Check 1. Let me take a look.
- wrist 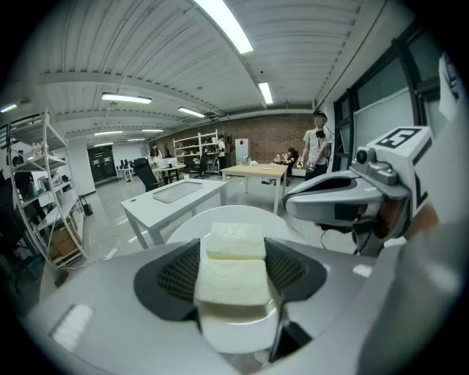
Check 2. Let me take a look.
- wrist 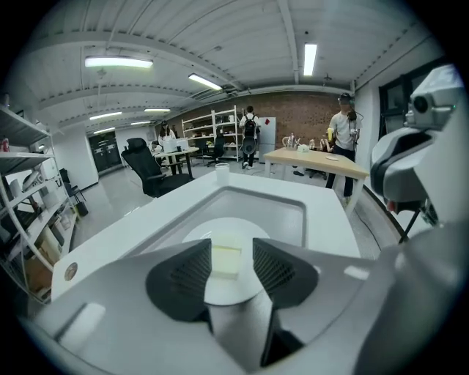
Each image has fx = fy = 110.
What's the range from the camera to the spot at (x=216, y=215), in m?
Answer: 0.2 m
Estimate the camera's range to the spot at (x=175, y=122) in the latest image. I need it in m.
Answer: 4.8 m
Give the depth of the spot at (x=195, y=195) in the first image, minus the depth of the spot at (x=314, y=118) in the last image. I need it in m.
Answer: -1.7 m
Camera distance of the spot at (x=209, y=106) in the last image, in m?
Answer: 3.7 m
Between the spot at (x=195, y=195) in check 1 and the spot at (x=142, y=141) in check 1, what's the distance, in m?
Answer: 6.5 m
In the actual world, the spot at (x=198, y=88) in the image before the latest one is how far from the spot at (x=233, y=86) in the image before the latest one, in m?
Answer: 0.8 m
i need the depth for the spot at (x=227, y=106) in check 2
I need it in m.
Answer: 3.4 m
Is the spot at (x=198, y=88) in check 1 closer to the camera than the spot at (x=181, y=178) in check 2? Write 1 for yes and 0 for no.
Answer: 0
